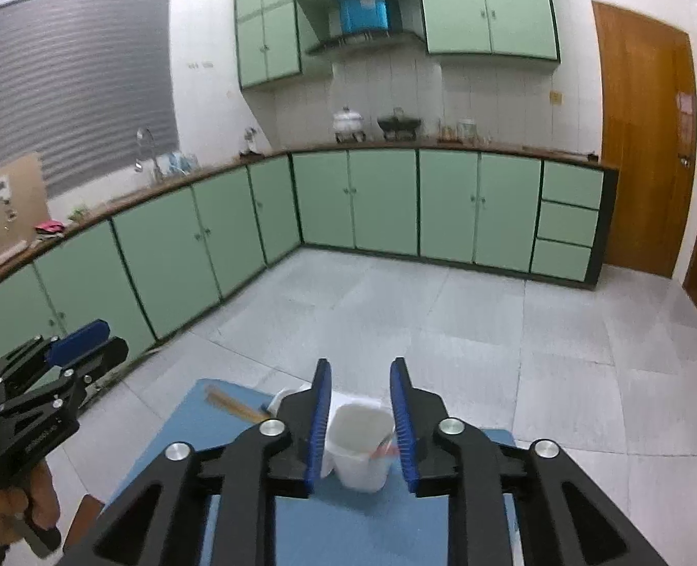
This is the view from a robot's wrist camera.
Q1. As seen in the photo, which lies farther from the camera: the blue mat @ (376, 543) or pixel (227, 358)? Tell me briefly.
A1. Pixel (227, 358) is farther.

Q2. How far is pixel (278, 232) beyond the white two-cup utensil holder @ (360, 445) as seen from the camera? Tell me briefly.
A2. Something like 1.85 m.

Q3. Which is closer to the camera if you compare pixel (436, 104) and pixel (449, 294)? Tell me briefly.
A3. Pixel (449, 294) is nearer.

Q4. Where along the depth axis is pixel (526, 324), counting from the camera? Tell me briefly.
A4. Close to 1.39 m.

